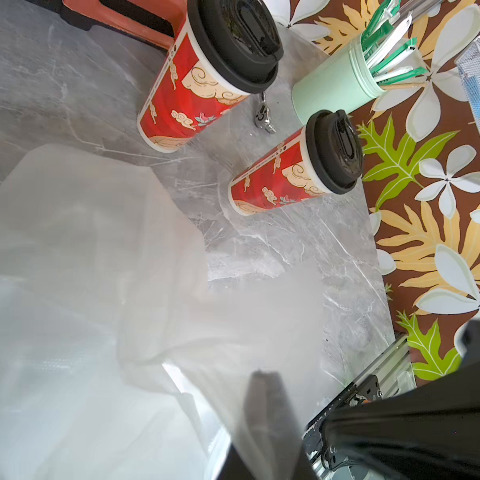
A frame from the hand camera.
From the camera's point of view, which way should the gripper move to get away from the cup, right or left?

left

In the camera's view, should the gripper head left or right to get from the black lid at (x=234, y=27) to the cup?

right

